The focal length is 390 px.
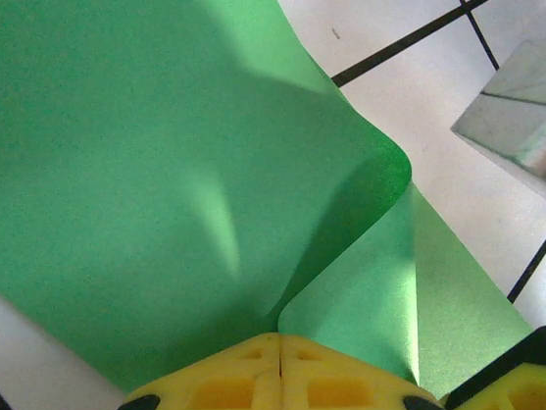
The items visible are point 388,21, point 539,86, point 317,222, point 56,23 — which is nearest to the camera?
point 539,86

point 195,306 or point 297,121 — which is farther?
point 297,121

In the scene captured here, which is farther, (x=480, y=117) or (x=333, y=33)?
(x=333, y=33)

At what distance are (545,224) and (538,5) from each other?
113mm

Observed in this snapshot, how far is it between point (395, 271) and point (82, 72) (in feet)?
0.313

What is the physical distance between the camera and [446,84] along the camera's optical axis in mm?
148

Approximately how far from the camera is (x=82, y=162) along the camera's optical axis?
0.271 feet

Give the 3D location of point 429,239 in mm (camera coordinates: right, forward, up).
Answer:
(52, 128, -12)

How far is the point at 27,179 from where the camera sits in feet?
0.254

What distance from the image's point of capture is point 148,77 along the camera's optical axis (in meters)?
0.093

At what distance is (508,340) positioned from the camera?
0.137m

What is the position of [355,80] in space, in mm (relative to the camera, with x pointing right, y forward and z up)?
(26, 126, 40)

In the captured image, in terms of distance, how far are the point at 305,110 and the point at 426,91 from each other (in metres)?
0.056

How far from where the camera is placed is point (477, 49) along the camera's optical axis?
162mm

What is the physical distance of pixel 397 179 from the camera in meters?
0.123

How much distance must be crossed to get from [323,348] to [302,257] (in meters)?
0.028

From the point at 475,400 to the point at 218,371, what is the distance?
7.4cm

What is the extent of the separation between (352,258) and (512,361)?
0.049 m

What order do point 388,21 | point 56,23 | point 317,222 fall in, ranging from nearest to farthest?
point 56,23
point 317,222
point 388,21

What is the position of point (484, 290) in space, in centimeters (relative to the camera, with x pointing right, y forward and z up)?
(7.5, 13.6, -3.0)

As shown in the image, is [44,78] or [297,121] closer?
[44,78]

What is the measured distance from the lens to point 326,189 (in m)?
0.112

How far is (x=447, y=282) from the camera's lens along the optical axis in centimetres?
12.8
